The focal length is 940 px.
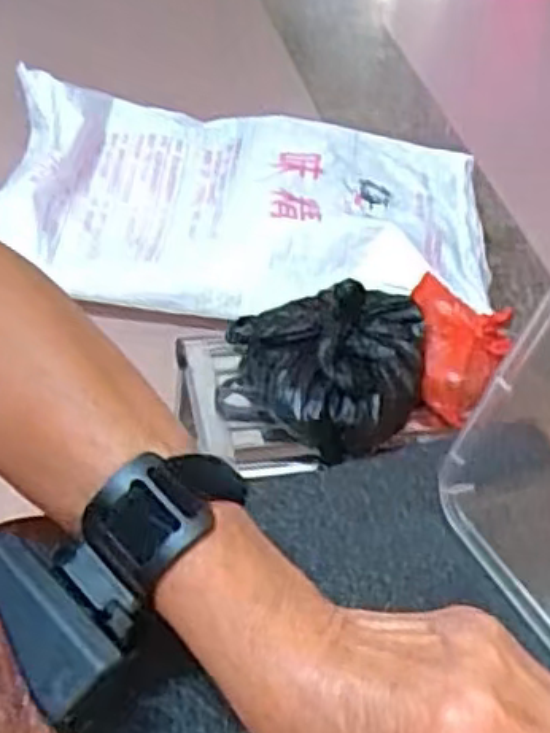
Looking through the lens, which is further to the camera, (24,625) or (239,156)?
(239,156)

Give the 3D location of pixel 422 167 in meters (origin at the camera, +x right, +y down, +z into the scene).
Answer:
(0.225, -0.304, 1.435)

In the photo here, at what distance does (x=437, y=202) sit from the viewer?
1405 millimetres

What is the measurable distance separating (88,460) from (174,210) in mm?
1026

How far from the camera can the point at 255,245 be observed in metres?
1.238

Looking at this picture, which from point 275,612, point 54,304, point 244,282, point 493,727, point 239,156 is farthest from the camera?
point 239,156

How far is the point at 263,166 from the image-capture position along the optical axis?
1.351 m

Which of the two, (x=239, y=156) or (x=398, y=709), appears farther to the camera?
(x=239, y=156)

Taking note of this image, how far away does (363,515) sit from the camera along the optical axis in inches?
16.26

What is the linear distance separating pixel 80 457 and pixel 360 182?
1.096 meters

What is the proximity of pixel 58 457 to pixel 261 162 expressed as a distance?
3.549 ft

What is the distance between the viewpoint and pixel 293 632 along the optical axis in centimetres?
29.9

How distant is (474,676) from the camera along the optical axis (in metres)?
0.271

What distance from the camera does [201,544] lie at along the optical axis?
0.307 meters

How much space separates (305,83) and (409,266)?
0.737 m

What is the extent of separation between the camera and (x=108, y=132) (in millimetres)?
1418

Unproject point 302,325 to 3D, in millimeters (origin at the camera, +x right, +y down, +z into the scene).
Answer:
(26, -38, 872)

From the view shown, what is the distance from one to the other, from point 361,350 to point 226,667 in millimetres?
576

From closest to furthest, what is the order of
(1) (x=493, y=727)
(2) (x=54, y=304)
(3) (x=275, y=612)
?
(1) (x=493, y=727) < (3) (x=275, y=612) < (2) (x=54, y=304)

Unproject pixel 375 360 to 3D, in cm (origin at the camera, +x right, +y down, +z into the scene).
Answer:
(9.4, -0.6, 87.4)

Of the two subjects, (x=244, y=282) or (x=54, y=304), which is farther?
(x=244, y=282)

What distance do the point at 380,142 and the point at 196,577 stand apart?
1.246 meters

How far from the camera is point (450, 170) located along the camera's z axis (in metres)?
1.454
